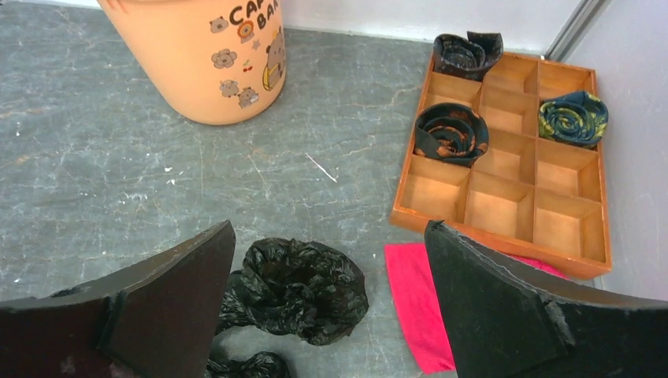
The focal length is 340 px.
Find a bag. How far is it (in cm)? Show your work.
Position in the image: (303, 287)
Endpoints: (291, 334), (302, 241)
Size in pixels = sqrt((302 - 291)**2 + (334 - 241)**2) = 94 px
Real size ~ 9.5 cm
Depth = focal length * real size / size in pixels = 340 * 9.5 / 94 = 34.4 cm
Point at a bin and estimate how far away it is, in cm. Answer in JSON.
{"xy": [201, 55], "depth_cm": 41.0}
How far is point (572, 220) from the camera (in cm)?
46.4
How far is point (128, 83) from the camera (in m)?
0.596
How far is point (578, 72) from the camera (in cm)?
54.8
